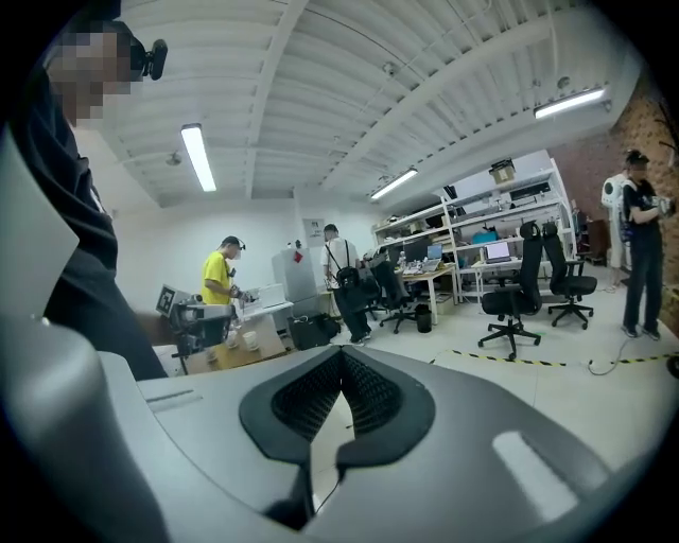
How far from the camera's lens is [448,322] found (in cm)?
196.6

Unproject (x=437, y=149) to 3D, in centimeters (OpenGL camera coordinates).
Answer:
(179.6, 218.7, -232.2)

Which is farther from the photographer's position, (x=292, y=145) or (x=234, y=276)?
(x=234, y=276)

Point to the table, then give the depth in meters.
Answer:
(221,362), 0.629 meters

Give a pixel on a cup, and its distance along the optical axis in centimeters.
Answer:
(247, 339), 76.0 centimeters

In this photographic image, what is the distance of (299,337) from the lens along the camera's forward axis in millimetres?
2014

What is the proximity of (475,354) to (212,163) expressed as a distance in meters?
4.01

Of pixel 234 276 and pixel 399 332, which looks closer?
pixel 399 332

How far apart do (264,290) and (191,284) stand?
1.58 metres

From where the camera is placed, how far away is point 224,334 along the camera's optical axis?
307 mm

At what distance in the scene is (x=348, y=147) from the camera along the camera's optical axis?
2.20 meters

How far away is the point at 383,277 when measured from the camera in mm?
2213

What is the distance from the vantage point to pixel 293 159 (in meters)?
2.25

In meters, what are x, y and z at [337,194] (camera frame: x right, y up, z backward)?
(-0.076, 1.735, -3.680)

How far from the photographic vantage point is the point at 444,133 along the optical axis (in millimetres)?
1881

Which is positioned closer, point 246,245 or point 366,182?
point 246,245

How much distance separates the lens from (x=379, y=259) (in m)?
2.14

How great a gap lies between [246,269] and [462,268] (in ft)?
12.77

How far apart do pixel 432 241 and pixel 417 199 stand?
176.1 cm
